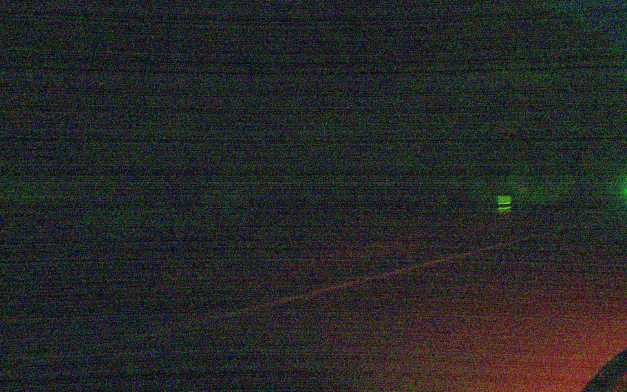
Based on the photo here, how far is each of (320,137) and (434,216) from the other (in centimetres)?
400

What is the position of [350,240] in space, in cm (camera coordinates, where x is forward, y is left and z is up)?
(824, -77, -90)

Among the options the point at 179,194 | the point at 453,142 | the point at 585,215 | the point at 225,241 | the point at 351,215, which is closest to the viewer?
the point at 225,241

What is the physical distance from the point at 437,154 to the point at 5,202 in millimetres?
13939

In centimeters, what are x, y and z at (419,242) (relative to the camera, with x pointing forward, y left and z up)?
(881, -233, -99)

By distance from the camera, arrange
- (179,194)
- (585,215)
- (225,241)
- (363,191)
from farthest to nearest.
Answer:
(585,215)
(363,191)
(179,194)
(225,241)

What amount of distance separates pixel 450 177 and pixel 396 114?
10.6 ft

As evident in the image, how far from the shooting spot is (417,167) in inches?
570

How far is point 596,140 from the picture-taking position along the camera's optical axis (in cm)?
2694

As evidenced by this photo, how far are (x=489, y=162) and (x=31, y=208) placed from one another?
2085 cm

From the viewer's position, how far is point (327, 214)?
32.6ft

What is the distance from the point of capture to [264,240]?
7.53 m

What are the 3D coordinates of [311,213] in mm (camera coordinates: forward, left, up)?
(9448, 44, -411)

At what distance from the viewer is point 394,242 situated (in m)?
8.56

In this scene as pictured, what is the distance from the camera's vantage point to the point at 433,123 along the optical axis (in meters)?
15.3

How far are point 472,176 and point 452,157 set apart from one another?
1632mm

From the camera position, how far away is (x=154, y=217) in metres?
6.87

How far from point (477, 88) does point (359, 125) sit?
5096mm

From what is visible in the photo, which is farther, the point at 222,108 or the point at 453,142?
the point at 453,142

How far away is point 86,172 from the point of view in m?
6.52

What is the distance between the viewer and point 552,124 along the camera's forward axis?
2415cm

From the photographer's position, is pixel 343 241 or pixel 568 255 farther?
pixel 568 255

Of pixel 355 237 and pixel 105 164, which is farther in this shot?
pixel 355 237
